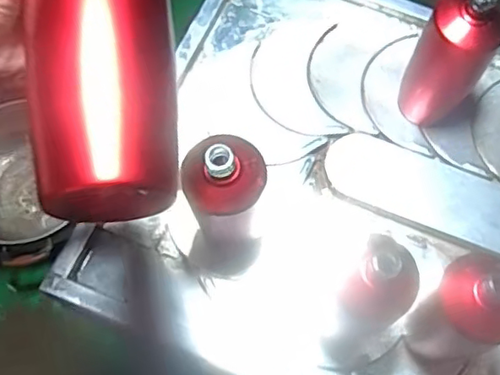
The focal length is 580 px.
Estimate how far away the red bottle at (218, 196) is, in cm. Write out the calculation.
Edge pixels: (223, 134), (223, 275)
Physical size ≈ 14.4 cm
Size in the image = 275 - 134 = 141 px
Depth = focal length · physical size / size in the image = 580 · 14.4 / 141 = 59.2 cm
